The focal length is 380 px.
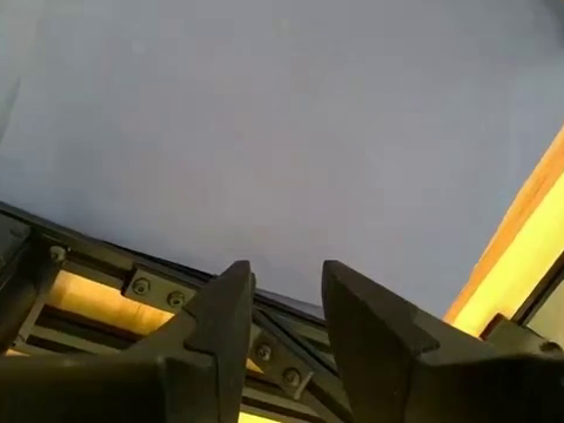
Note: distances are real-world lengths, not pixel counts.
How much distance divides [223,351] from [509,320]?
0.33m

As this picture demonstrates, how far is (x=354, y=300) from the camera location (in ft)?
0.27

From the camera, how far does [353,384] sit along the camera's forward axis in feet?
0.28

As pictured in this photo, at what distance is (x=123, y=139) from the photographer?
0.18 metres

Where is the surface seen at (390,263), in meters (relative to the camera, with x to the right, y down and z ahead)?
(0.073, 0.036, 0.263)

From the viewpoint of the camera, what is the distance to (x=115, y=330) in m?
0.21

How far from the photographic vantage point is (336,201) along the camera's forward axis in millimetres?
234

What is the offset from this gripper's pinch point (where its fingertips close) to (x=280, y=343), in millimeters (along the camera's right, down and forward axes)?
(-3, 46, 81)

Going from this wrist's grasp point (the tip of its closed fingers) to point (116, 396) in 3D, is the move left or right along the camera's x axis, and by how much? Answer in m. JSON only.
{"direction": "left", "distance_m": 0.018}

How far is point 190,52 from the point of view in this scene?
0.594ft

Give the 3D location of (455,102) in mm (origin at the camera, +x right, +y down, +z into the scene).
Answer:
(105, -66, 238)

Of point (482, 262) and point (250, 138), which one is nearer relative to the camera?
point (250, 138)

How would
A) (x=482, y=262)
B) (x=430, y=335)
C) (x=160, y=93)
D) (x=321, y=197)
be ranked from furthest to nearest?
(x=482, y=262) → (x=321, y=197) → (x=160, y=93) → (x=430, y=335)

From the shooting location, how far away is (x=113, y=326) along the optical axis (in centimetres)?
21.1

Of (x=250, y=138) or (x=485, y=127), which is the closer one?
(x=250, y=138)

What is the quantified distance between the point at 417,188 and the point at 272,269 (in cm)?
10.7

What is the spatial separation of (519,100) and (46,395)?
292mm

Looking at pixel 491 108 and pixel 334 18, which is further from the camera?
pixel 491 108

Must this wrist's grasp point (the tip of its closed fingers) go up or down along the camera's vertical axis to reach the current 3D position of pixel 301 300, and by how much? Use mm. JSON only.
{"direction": "down", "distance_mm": 38}

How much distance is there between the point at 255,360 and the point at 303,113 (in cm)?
13.3

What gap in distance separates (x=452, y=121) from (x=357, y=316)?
0.20 meters

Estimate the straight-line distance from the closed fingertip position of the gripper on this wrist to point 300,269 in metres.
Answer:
0.13

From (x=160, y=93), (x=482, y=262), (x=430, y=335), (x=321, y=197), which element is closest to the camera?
(x=430, y=335)

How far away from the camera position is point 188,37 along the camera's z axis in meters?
0.18

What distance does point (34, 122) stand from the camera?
168 mm

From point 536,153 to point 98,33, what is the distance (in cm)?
28.1

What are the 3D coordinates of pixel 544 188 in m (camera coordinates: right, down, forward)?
(0.188, -0.016, 0.285)
